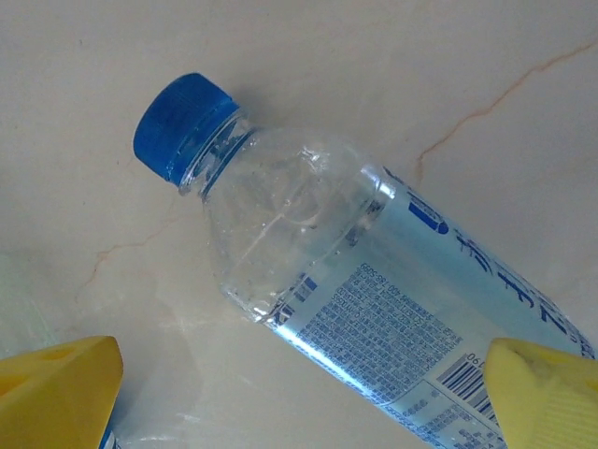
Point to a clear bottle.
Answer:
(355, 281)

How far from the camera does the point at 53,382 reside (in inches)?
2.77

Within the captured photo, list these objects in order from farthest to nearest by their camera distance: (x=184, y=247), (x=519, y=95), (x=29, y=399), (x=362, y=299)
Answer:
(x=184, y=247) → (x=519, y=95) → (x=362, y=299) → (x=29, y=399)

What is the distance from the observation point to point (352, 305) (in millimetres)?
101

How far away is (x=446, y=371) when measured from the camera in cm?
10.3

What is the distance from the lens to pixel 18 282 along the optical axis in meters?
0.17

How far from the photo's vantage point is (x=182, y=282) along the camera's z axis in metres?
0.16

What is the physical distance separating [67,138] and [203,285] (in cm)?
8.0

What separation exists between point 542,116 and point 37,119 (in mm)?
186

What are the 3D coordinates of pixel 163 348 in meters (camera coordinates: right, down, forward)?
(-0.062, 0.057, 0.168)

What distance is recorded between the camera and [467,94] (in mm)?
123

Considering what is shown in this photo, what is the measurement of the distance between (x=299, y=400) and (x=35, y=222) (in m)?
0.14

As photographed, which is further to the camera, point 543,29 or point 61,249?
point 61,249

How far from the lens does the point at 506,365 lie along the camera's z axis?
0.277 ft

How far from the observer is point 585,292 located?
0.14 m

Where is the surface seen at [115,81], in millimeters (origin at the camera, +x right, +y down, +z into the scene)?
(-68, -53, 136)

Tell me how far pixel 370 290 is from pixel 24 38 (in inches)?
6.03

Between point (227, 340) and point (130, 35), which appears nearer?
point (130, 35)
